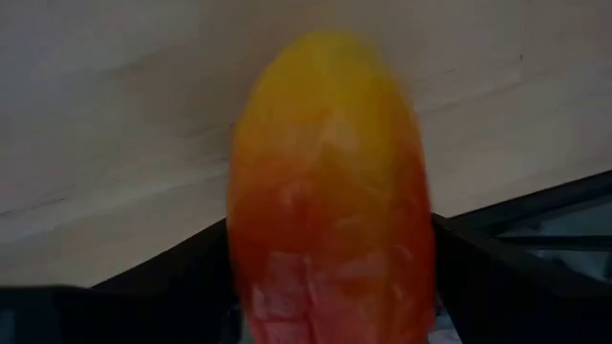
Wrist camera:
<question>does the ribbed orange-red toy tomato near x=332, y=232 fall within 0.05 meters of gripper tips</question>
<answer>Yes.</answer>
